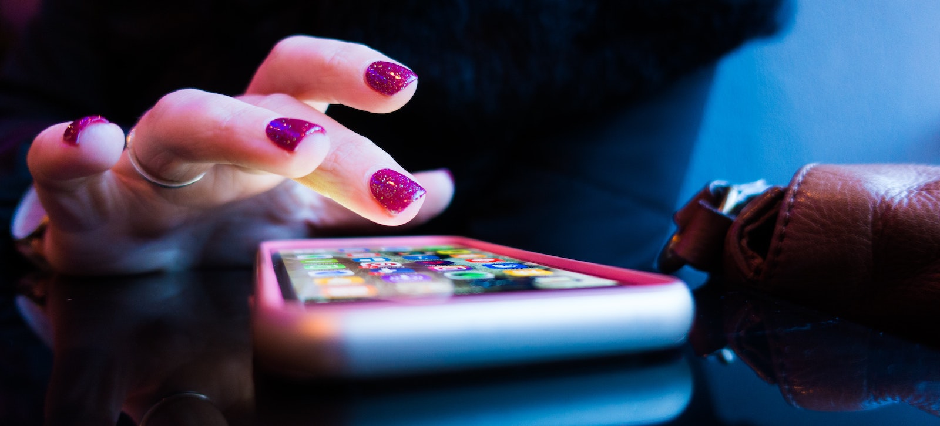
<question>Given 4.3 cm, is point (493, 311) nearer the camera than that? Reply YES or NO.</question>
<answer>NO</answer>
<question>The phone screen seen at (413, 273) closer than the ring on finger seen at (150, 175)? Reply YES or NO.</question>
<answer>YES</answer>
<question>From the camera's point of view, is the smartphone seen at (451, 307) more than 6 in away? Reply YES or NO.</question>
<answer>NO</answer>
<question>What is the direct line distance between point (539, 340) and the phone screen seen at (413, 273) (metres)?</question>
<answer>about 0.037 m</answer>
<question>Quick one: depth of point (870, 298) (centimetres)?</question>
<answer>about 12.6 cm</answer>
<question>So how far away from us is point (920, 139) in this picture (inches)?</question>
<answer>about 7.0 in</answer>
